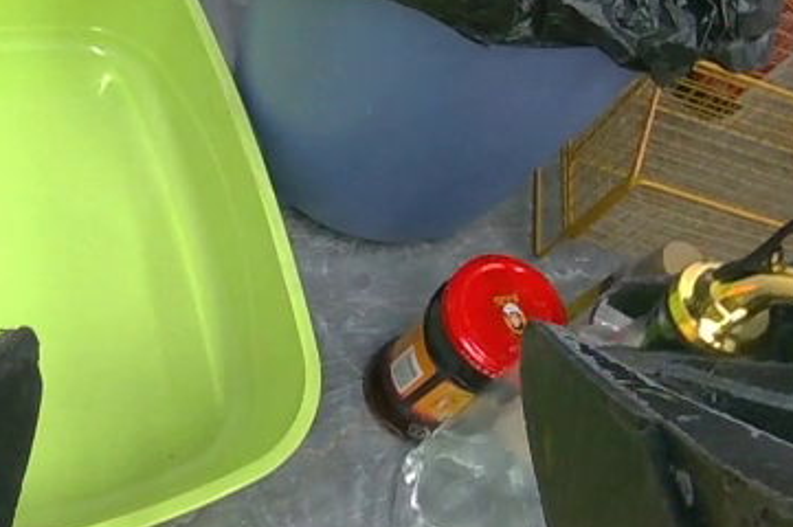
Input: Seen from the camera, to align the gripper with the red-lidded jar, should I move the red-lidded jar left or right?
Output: Left.
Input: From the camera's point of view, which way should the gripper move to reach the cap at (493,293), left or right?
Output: Right.
